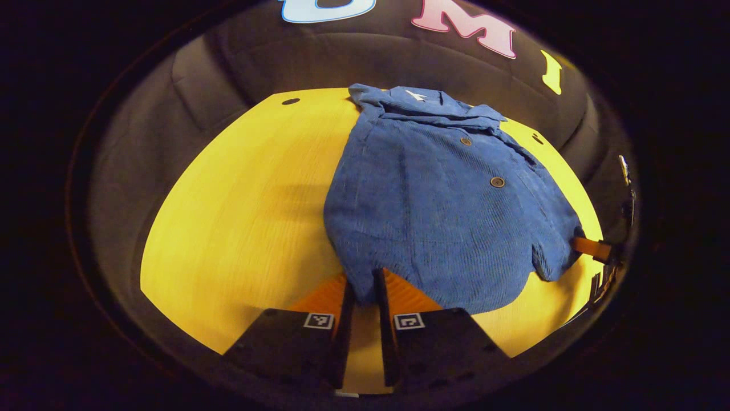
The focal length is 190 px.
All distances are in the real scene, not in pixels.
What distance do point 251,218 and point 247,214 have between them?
0.034ft

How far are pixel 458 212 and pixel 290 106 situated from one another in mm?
491

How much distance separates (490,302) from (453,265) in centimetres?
6.3

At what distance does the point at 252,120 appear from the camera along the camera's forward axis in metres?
0.355

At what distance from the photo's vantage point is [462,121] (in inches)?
11.85

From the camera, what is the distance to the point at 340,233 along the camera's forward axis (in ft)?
0.563

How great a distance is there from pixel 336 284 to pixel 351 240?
2.16 inches

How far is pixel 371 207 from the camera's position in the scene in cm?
19.2

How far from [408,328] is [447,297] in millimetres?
88

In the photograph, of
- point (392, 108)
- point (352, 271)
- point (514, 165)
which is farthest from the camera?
point (392, 108)

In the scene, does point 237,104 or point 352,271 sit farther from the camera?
point 237,104

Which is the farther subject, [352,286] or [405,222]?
[405,222]

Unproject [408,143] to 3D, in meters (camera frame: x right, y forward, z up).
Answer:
(0.068, 0.262, 0.116)

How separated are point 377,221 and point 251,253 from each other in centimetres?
14.1

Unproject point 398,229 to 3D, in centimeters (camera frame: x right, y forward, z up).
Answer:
(3.3, 17.6, -2.2)

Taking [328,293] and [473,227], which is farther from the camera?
[473,227]

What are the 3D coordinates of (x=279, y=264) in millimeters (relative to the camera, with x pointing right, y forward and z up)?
(-84, 160, -61)

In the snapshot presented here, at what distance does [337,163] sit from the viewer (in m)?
0.245

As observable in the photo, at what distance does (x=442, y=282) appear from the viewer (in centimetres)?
14.1

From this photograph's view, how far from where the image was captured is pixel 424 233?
0.563 ft

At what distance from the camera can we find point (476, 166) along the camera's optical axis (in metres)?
0.231

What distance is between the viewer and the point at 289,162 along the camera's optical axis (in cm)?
24.9

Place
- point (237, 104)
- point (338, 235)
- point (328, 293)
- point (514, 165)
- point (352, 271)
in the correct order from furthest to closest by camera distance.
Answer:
point (237, 104)
point (514, 165)
point (338, 235)
point (352, 271)
point (328, 293)
